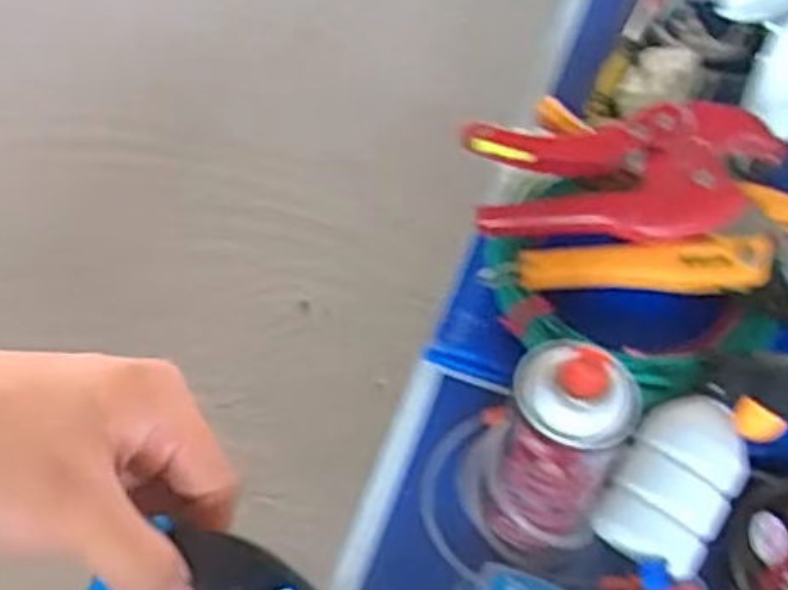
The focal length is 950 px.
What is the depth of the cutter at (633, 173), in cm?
67.8
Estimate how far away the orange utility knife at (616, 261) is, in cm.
66.5
